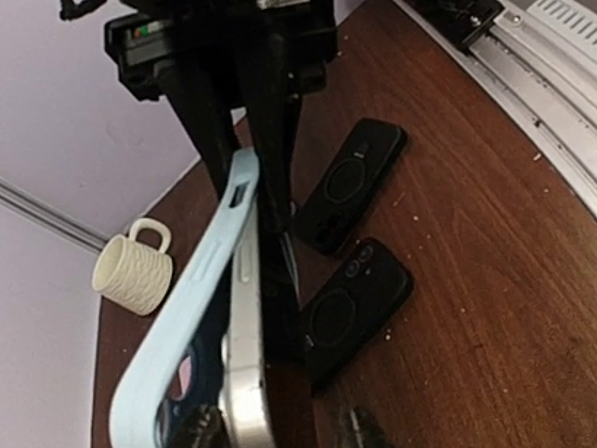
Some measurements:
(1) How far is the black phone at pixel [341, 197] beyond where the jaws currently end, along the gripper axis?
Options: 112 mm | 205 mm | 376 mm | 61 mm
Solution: 376 mm
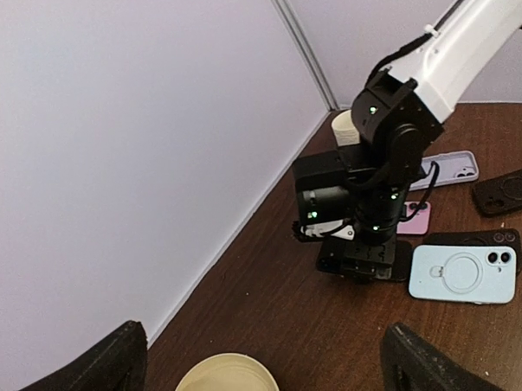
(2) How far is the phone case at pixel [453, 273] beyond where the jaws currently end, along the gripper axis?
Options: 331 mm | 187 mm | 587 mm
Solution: 187 mm
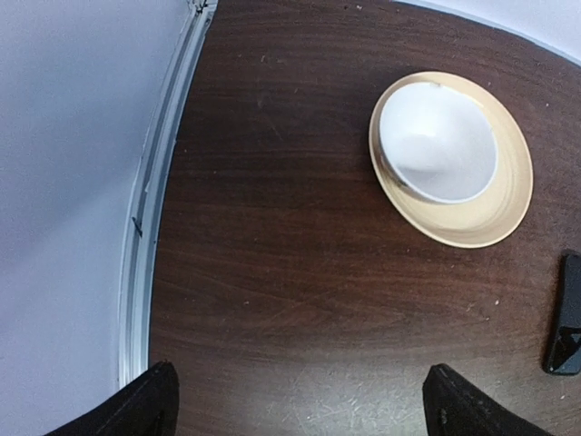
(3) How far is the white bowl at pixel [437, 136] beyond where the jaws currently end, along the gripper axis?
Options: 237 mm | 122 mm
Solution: 237 mm
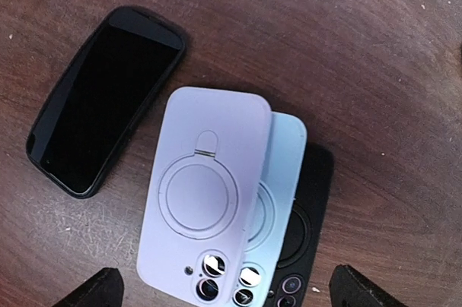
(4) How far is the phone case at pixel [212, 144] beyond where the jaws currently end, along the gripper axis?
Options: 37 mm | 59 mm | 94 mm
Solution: 94 mm
